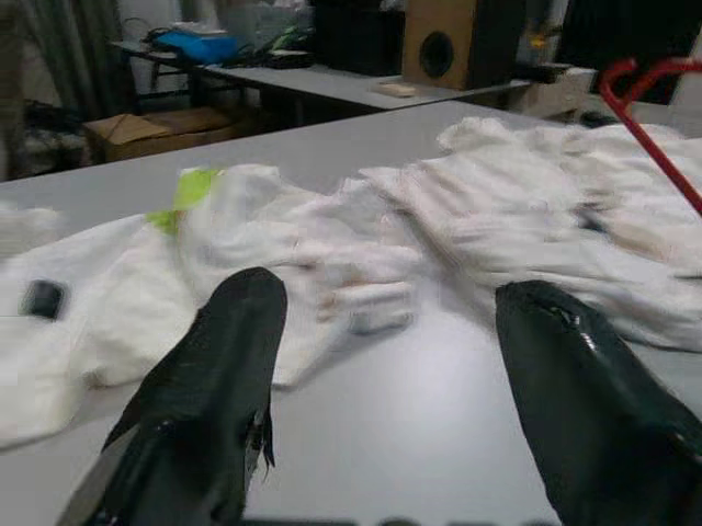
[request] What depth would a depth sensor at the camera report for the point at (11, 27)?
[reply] It's roughly 93.8cm from the lens.
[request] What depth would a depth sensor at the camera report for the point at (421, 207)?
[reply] It's roughly 46.4cm from the lens.
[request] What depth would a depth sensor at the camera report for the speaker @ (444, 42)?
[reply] It's roughly 113.1cm from the lens.
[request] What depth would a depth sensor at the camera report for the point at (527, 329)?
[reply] It's roughly 8.5cm from the lens.
